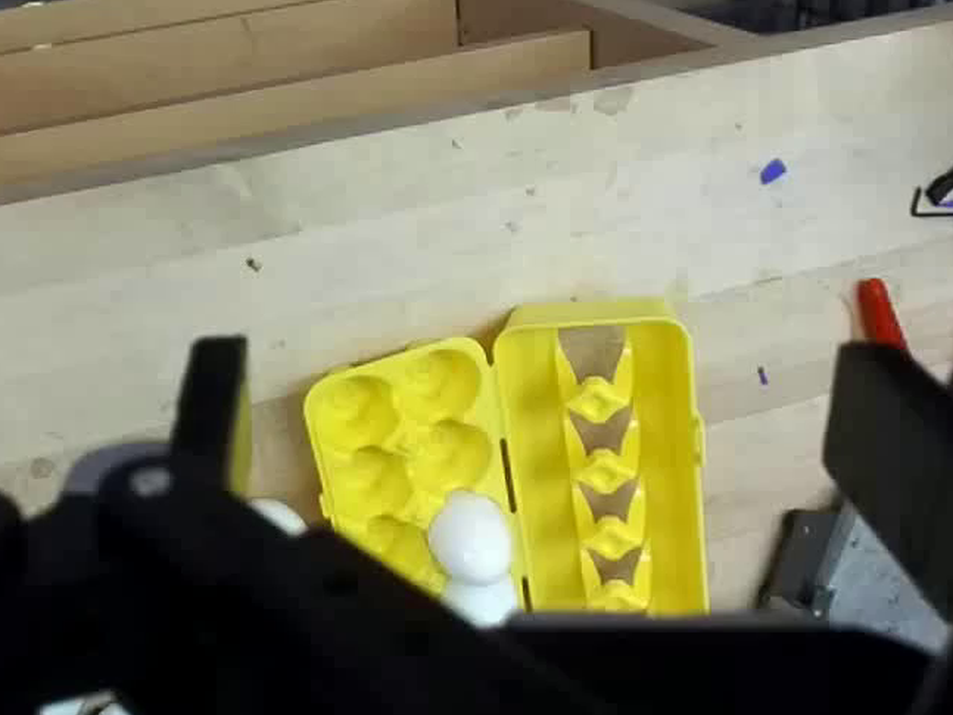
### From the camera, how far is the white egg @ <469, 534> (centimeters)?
59.6cm

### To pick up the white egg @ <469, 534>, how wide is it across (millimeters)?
46mm

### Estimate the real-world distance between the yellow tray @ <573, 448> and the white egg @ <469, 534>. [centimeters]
8.1cm

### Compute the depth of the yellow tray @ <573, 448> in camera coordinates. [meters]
0.622m

